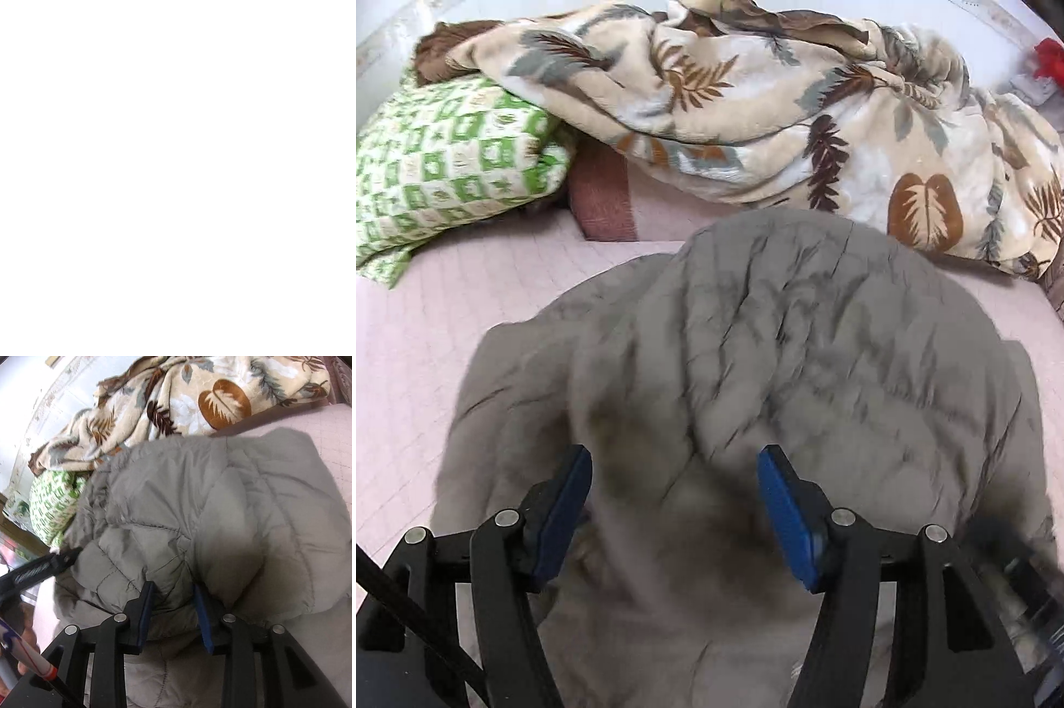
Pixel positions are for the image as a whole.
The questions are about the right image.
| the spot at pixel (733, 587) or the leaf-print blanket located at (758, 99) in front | the spot at pixel (733, 587) |
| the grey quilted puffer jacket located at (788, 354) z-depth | 5.8 inches |
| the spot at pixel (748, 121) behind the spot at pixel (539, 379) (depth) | 5.3 inches |
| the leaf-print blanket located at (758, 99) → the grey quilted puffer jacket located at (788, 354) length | 13.1 inches |
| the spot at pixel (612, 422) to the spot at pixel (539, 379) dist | 2.9 inches |
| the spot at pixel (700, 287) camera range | 6.6 inches |
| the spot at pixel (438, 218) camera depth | 11.8 inches |
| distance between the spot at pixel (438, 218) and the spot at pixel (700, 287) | 15.5 inches |
